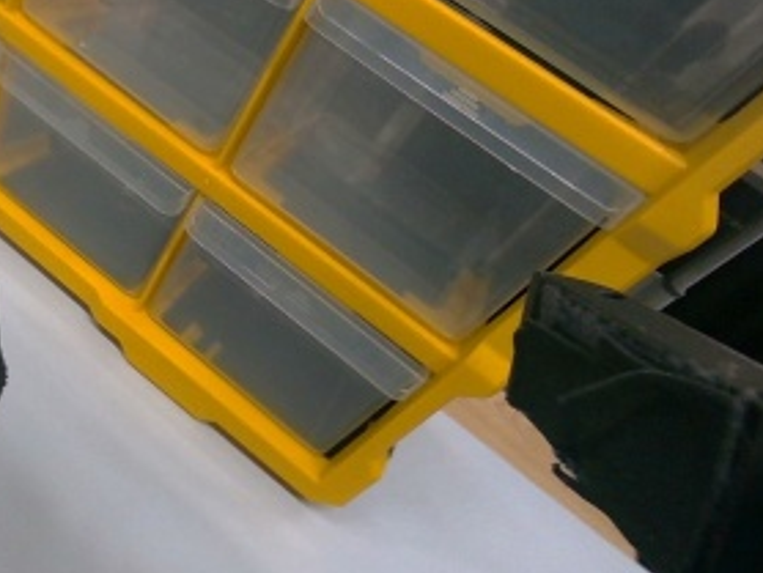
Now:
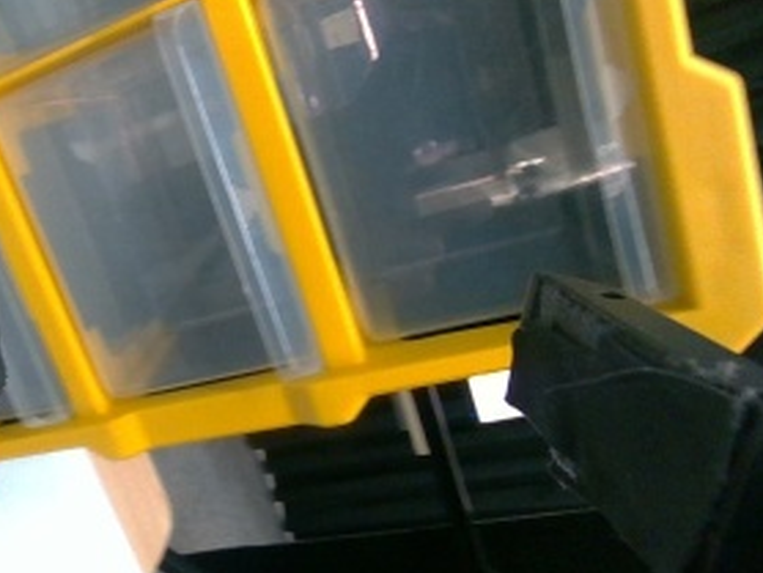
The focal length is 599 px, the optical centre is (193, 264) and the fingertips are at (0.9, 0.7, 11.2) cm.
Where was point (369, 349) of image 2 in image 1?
[687, 152]
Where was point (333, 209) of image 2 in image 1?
[557, 56]
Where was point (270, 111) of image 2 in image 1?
[440, 16]
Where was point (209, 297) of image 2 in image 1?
[499, 221]
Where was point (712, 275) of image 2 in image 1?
out of view
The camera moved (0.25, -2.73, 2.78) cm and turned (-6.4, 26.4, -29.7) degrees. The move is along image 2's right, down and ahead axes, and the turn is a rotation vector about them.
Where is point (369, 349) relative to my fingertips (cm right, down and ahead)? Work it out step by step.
In image 1: (687, 152)
Lens distortion: small
Corrected for the turn = (687, 152) rotated by (6.4, -26.4, 29.7) degrees = (350, 261)
Disparity in y = 261 - 349 = -88 px
Pixels from centre = 261 - 264 = -3 px
Depth = (focal length * move down - pixels from centre * move ahead) / disparity = (599 * (-2.73) - (-3) * 2.78) / (-88) = (-1635.27 - (-8.34)) / (-88) = -1626.93 / (-88) = 18.5 cm
Right of the camera = (x - centre x) * depth / focal length = (369 - 193) * 18.5 / 599 = 5.4 cm
Down from the camera = (y - centre y) * depth / focal length = (349 - 264) * 18.5 / 599 = 2.6 cm
Offset = (right, down, depth) - fingertips = (5.4, 2.6, 18.5) - (0.9, 0.7, 11.2) = (4.5, 1.9, 7.3) cm
Between the fingers? no
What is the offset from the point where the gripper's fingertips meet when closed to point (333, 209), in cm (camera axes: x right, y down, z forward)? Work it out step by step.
In image 1: (557, 56)
Lens distortion: small
Corrected for the turn = (557, 56) rotated by (6.4, -26.4, 29.7) degrees = (319, 140)
Disparity in y = 140 - 209 = -69 px
Pixels from centre = 140 - 264 = -124 px
Depth = (focal length * move down - pixels from centre * move ahead) / disparity = (599 * (-2.73) - (-124) * 2.78) / (-69) = (-1635.27 - (-344.72)) / (-69) = -1290.55 / (-69) = 18.7 cm
Right of the camera = (x - centre x) * depth / focal length = (333 - 193) * 18.7 / 599 = 4.4 cm
Down from the camera = (y - centre y) * depth / focal length = (209 - 264) * 18.7 / 599 = -1.7 cm
Offset = (right, down, depth) - fingertips = (4.4, -1.7, 18.7) - (0.9, 0.7, 11.2) = (3.5, -2.4, 7.5) cm
Between the fingers? no
